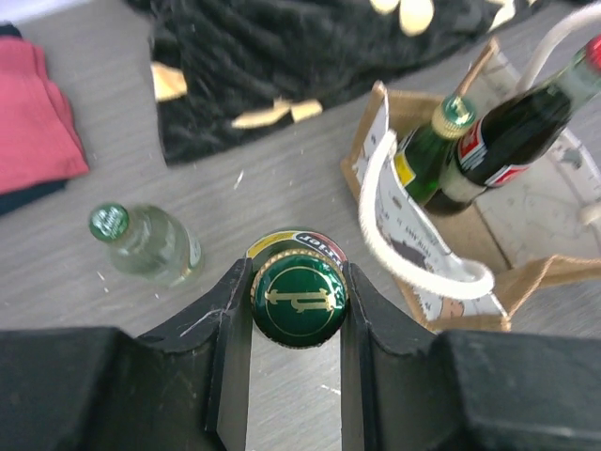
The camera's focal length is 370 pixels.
How far does the camera sit from the green cap at (x=299, y=300)?
A: 99 millimetres
B: 70 millimetres
A: 99 millimetres
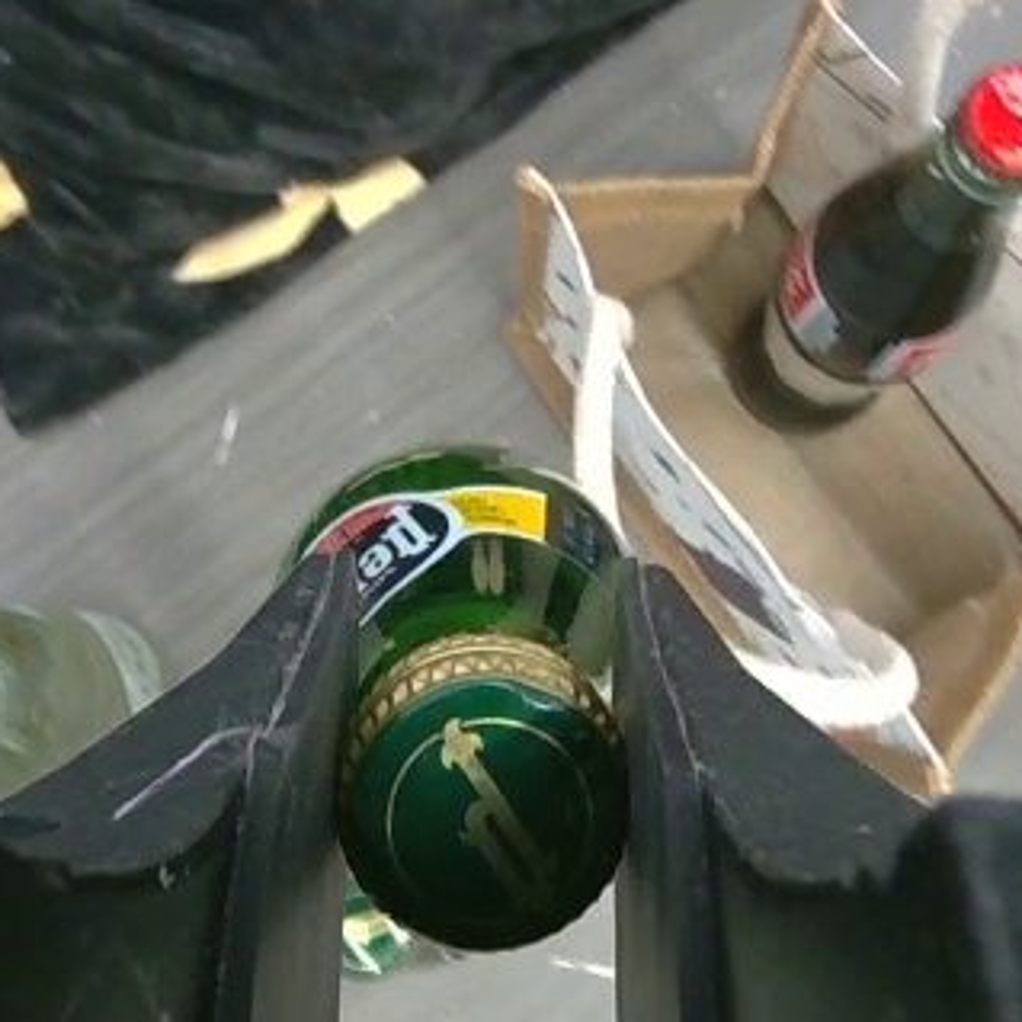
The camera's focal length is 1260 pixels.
How far does the camera sit from the green cap at (x=485, y=754)?
A: 102 millimetres
B: 30 millimetres
C: 55 millimetres
A: 102 millimetres
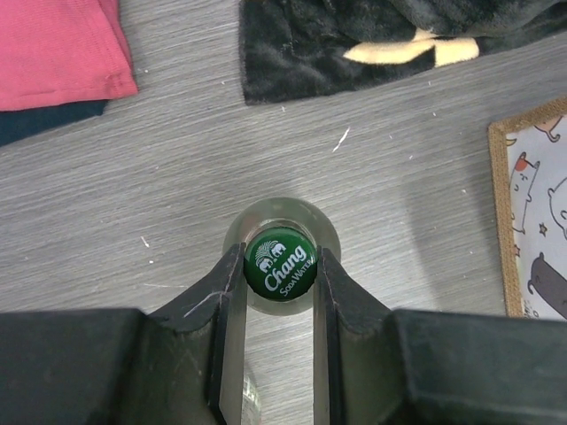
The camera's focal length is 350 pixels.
How far does the camera sit from the green bottle at (x=282, y=230)?
A: 72 millimetres
B: 124 millimetres
B: 124 millimetres
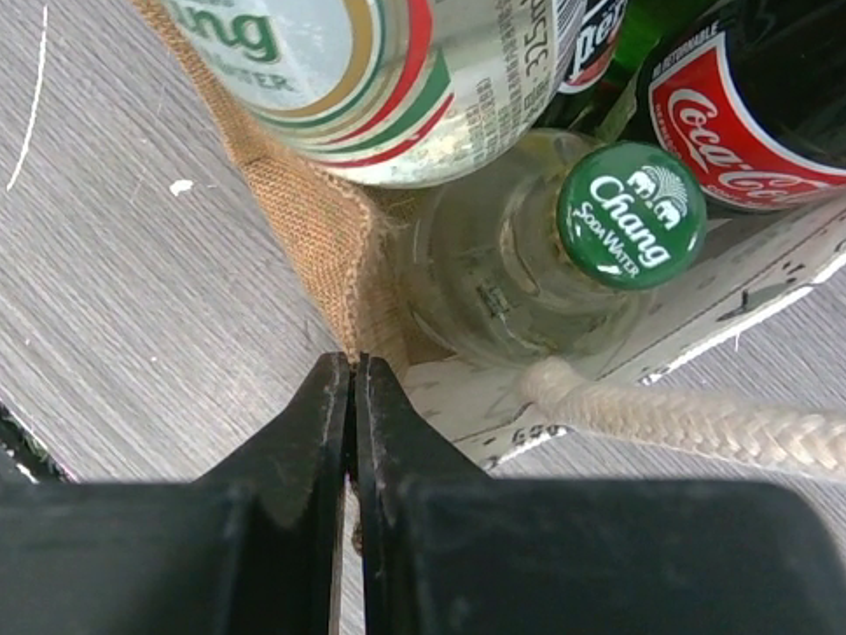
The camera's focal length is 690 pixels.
How far does the camera sit from the beverage at (x=532, y=259)?
A: 143 millimetres
B: 207 millimetres
A: 143 millimetres
